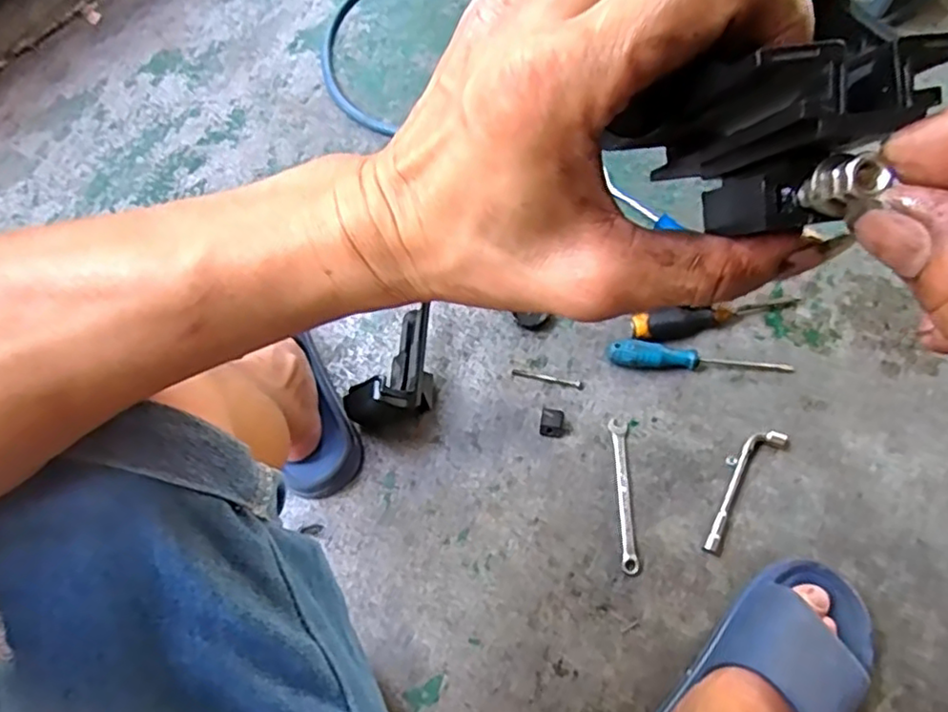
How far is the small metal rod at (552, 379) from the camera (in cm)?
72.0
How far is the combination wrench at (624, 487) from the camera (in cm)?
66.3
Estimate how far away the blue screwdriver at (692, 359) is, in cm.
70.5
